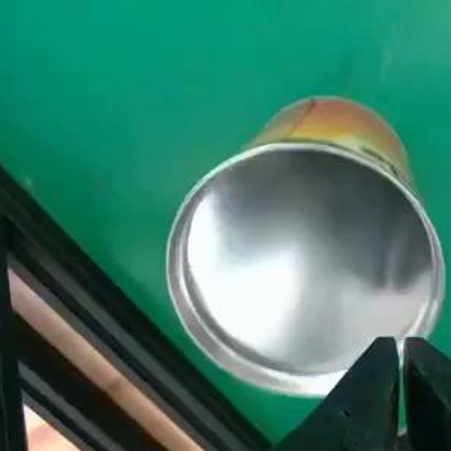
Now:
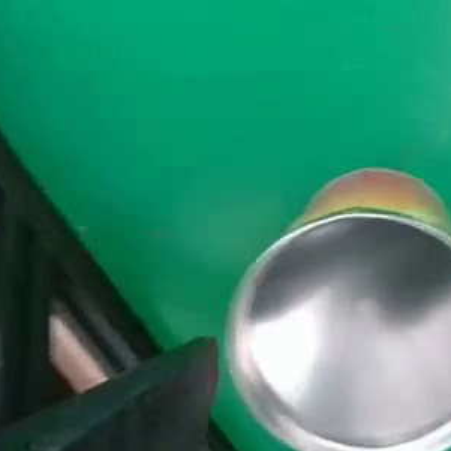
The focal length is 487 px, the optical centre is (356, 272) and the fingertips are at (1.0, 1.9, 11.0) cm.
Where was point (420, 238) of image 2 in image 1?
[351, 168]
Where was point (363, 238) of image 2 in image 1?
[291, 172]
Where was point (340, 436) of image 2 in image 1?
[292, 368]
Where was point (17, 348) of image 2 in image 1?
out of view
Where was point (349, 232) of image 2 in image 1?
[276, 167]
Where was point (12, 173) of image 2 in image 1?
out of view
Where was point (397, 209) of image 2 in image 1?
[327, 138]
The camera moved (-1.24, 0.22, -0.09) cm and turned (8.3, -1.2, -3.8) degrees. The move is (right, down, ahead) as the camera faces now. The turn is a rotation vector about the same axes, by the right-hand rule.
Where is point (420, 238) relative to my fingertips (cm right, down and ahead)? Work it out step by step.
Match in image 1: (351, 168)
Lens distortion: small
Corrected for the turn = (351, 168) rotated by (-8.3, 1.2, 3.8) degrees = (366, 240)
Parallax in x = 366 − 420 = -54 px
Pixels from centre = 366 − 356 = 10 px
Depth = (focal length × move right − pixels from centre × move ahead) ÷ parallax = (487 × (-1.24) − 10 × (-0.09)) ÷ (-54) = (-603.88 − (-0.9)) ÷ (-54) = -602.98 ÷ (-54) = 11.2 cm
Right of the camera = (x − centre x) × depth ÷ focal length = (420 − 356) × 11.2 ÷ 487 = 1.5 cm
Down from the camera = (y − centre y) × depth ÷ focal length = (238 − 272) × 11.2 ÷ 487 = -0.8 cm
From the fingertips = (right, down, depth) − fingertips = (1.5, -0.8, 11.2) − (1.0, 1.9, 11.0) = (0.5, -2.7, 0.2) cm
Between the fingers? no
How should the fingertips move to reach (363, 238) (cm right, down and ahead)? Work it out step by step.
Match in image 1: (291, 172)
Lens distortion: small
Corrected for the turn = (291, 172) rotated by (-8.3, 1.2, 3.8) degrees = (307, 240)
Parallax in x = 307 − 363 = -56 px
Pixels from centre = 307 − 356 = -49 px
Depth = (focal length × move right − pixels from centre × move ahead) ÷ parallax = (487 × (-1.24) − (-49) × (-0.09)) ÷ (-56) = (-603.88 − 4.41) ÷ (-56) = -608.29 ÷ (-56) = 10.9 cm
Right of the camera = (x − centre x) × depth ÷ focal length = (363 − 356) × 10.9 ÷ 487 = 0.2 cm
Down from the camera = (y − centre y) × depth ÷ focal length = (238 − 272) × 10.9 ÷ 487 = -0.8 cm
From the fingertips = (right, down, depth) − fingertips = (0.2, -0.8, 10.9) − (1.0, 1.9, 11.0) = (-0.8, -2.7, -0.1) cm
Between the fingers? no
